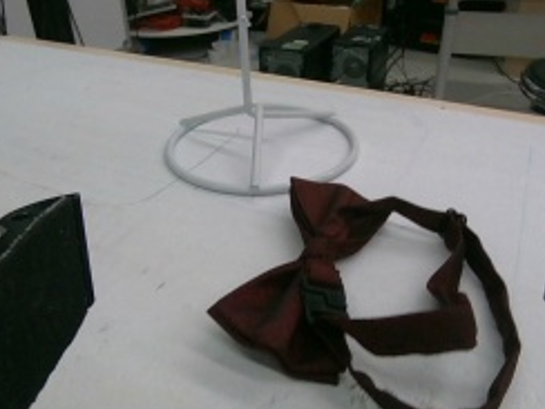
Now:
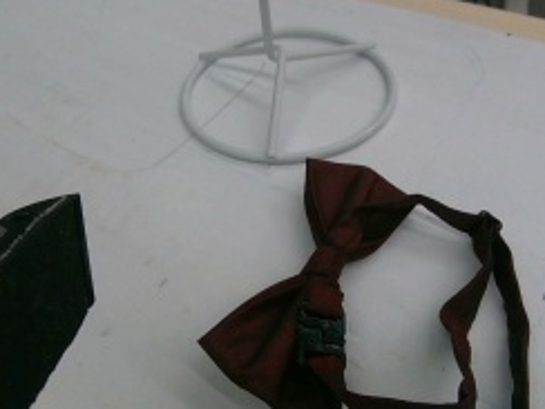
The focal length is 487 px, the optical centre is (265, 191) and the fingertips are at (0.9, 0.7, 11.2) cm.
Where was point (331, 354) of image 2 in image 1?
[336, 313]
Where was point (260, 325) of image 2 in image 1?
[264, 298]
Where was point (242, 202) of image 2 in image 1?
[231, 222]
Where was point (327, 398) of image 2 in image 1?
[336, 353]
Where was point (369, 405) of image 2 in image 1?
[378, 329]
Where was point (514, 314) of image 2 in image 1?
[490, 281]
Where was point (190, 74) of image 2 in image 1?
[173, 136]
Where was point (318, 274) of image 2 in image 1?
[314, 256]
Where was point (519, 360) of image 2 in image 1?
[503, 311]
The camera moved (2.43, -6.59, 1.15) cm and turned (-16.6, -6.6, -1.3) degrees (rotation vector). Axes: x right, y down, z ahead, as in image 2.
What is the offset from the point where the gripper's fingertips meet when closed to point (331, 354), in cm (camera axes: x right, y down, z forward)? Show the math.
In image 1: (336, 313)
Lens distortion: small
Without the rotation = (336, 313) rotated by (16.6, 6.6, 1.3) degrees = (391, 173)
Shift in y = 173 − 354 = -181 px
Pixels from centre = 173 − 191 = -18 px
Depth = (focal length × move down − pixels from centre × move ahead) ÷ shift = (487 × (-6.59) − (-18) × 1.15) ÷ (-181) = (-3209.33 − (-20.7)) ÷ (-181) = -3188.63 ÷ (-181) = 17.6 cm
Right of the camera = (x − centre x) × depth ÷ focal length = (331 − 265) × 17.6 ÷ 487 = 2.4 cm
Down from the camera = (y − centre y) × depth ÷ focal length = (354 − 191) × 17.6 ÷ 487 = 5.9 cm
Offset = (right, down, depth) − fingertips = (2.4, 5.9, 17.6) − (0.9, 0.7, 11.2) = (1.5, 5.2, 6.4) cm
Is that point where the fingertips would close? no
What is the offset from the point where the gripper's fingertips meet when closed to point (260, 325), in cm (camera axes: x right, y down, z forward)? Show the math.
In image 1: (264, 298)
Lens distortion: small
Without the rotation = (264, 298) rotated by (16.6, 6.6, 1.3) degrees = (319, 156)
Shift in y = 156 − 325 = -169 px
Pixels from centre = 156 − 191 = -35 px
Depth = (focal length × move down − pixels from centre × move ahead) ÷ shift = (487 × (-6.59) − (-35) × 1.15) ÷ (-169) = (-3209.33 − (-40.25)) ÷ (-169) = -3169.08 ÷ (-169) = 18.8 cm
Right of the camera = (x − centre x) × depth ÷ focal length = (260 − 265) × 18.8 ÷ 487 = -0.2 cm
Down from the camera = (y − centre y) × depth ÷ focal length = (325 − 191) × 18.8 ÷ 487 = 5.2 cm
Offset = (right, down, depth) − fingertips = (-0.2, 5.2, 18.8) − (0.9, 0.7, 11.2) = (-1.1, 4.5, 7.6) cm
Is that point where the fingertips would close? no
